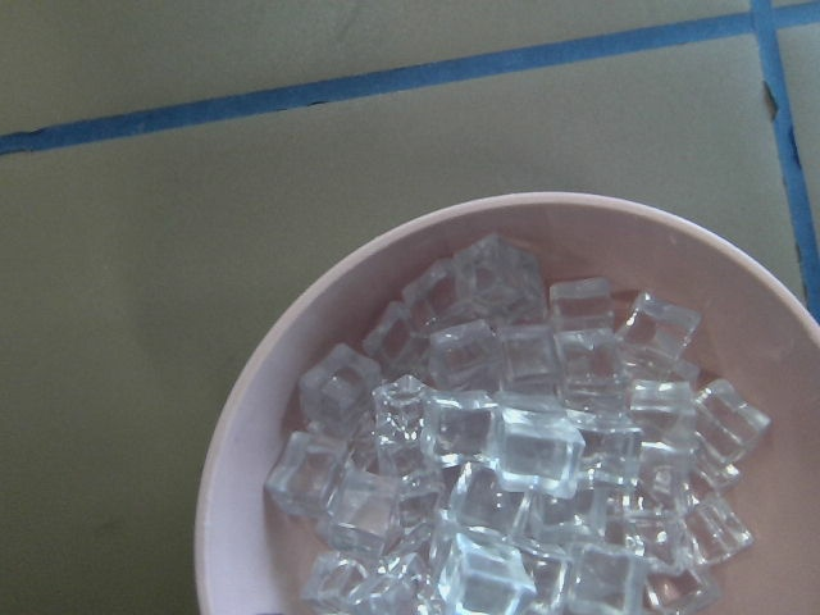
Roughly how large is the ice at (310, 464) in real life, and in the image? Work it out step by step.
Real size: about 2.9 cm
Endpoints: (287, 512), (324, 437)
Size in the image = sqrt((324 - 287)^2 + (512 - 437)^2) = 84 px
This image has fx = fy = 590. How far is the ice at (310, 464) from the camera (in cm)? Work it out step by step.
Depth = focal length * real size / size in the image = 590 * 2.9 / 84 = 20.4 cm
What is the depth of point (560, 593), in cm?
20.8
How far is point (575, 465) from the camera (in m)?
0.197
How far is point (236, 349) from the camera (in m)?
0.263
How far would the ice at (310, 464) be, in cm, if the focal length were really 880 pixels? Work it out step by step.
Depth = focal length * real size / size in the image = 880 * 2.9 / 84 = 30.4 cm
